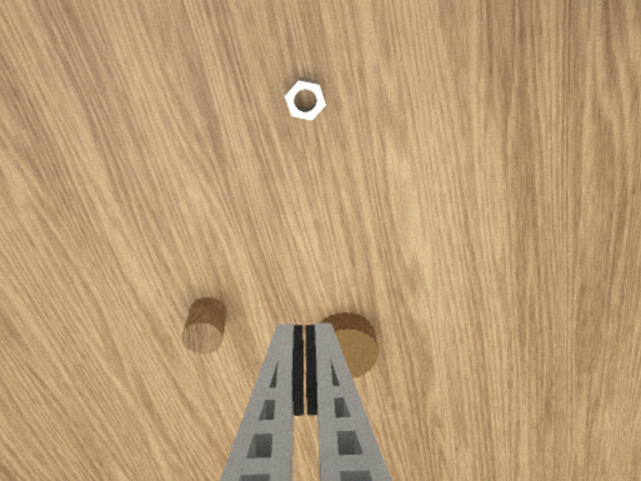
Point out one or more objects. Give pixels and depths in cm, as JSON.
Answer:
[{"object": "cylinder", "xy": [205, 325], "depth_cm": 43.6}, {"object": "nut", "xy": [311, 109], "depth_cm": 37.7}, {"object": "cap", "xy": [355, 341], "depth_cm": 46.8}]

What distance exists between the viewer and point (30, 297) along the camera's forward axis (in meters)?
0.459

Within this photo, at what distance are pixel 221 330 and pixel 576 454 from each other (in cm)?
44.5

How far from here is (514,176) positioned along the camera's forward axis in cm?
42.2

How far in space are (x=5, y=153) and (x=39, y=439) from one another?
0.318 m

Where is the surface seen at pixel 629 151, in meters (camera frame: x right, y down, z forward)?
(0.250, -0.072, 0.415)

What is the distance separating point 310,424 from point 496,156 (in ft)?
1.098

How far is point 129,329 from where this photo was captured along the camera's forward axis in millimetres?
480

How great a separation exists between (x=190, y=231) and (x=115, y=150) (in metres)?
0.086

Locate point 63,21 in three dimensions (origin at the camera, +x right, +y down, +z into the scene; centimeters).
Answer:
(-17.4, -14.8, 35.1)

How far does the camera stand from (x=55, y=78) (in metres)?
0.369

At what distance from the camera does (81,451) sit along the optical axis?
55.8cm

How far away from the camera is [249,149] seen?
1.314ft

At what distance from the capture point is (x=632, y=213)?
44.3 cm

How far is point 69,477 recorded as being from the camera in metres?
0.577
